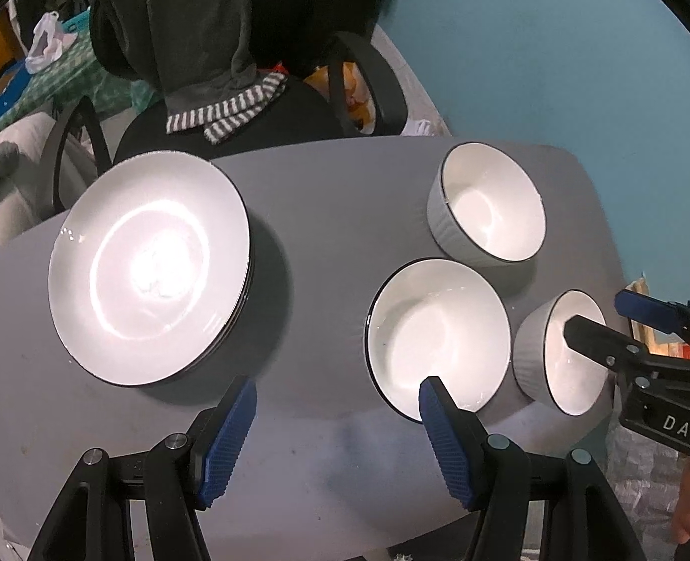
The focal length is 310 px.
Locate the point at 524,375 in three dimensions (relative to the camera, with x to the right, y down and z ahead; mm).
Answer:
(158, 80, 226)

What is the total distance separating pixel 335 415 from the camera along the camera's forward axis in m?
0.215

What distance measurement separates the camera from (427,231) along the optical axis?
26.6cm

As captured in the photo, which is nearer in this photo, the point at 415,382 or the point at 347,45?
the point at 415,382

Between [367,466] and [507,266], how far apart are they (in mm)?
223

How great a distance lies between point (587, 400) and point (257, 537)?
0.313 metres

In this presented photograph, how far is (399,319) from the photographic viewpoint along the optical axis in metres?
0.235

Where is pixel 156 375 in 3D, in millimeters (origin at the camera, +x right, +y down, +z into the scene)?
(-124, 61, 167)

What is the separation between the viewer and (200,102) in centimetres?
47.5

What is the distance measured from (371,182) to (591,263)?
0.990ft

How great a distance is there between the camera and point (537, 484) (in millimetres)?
55

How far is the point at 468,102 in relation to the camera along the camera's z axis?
537mm

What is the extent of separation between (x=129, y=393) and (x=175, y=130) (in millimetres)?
489

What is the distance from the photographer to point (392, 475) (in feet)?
0.690

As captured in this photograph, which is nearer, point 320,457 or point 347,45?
point 320,457

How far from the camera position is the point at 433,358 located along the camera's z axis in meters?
0.237

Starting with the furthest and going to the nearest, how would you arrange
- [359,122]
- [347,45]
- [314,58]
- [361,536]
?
[314,58] → [359,122] → [347,45] → [361,536]

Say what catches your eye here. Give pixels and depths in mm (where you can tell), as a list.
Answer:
- grey table (328,213): 252 mm
- blue wall (563,63)
- black office chair (305,115): 521 mm
